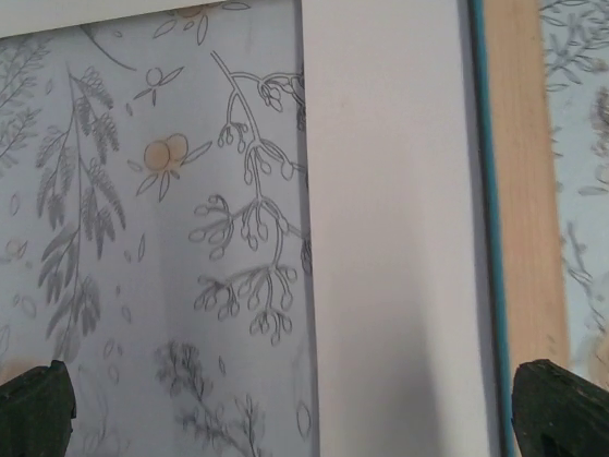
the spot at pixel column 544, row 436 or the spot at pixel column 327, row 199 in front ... The spot at pixel column 544, row 436.
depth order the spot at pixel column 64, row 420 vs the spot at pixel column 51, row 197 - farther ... The spot at pixel column 51, row 197.
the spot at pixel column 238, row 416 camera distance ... 0.15 meters.
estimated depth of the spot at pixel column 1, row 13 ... 0.18 meters.
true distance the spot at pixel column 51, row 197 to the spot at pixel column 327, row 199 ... 0.10 meters.
